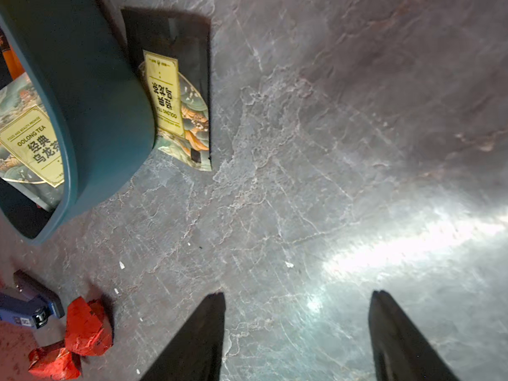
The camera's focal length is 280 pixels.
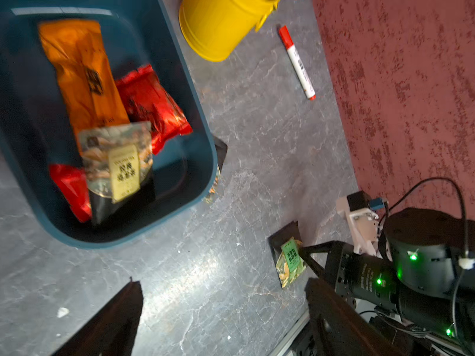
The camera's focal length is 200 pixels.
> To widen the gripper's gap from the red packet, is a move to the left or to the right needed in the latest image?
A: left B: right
B
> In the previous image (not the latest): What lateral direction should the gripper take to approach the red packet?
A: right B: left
B
